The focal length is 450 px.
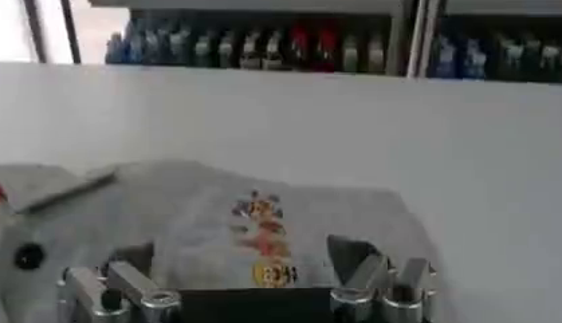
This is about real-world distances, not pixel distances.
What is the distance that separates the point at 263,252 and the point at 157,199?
8.4 cm

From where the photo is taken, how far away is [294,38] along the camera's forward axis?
127.9 cm

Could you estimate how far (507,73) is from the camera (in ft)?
4.010

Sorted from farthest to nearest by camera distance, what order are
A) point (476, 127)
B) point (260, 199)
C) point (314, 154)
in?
point (476, 127) → point (314, 154) → point (260, 199)

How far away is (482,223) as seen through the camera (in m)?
0.306

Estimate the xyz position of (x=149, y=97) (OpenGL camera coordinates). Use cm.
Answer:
(-14.4, 7.0, -47.2)

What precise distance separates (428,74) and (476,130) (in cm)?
82.3

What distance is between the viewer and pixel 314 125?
42.0cm

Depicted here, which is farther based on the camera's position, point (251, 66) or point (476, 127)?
point (251, 66)

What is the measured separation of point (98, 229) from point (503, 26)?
54.75 inches

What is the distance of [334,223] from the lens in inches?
11.59

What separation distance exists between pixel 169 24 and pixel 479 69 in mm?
951

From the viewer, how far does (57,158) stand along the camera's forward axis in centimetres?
36.2

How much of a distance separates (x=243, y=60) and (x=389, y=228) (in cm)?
106.7

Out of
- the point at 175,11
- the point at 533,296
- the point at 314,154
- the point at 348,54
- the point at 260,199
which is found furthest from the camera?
the point at 175,11

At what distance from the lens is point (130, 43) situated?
134.1cm

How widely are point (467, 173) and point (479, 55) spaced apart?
1006mm

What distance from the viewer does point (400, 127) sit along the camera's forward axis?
0.417 meters

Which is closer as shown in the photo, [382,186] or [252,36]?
[382,186]

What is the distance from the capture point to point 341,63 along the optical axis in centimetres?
127.9

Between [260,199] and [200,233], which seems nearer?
[200,233]

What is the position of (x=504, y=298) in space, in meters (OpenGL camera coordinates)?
(0.119, -0.073, -0.253)

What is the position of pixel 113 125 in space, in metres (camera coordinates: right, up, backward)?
(-0.162, 0.035, -0.415)
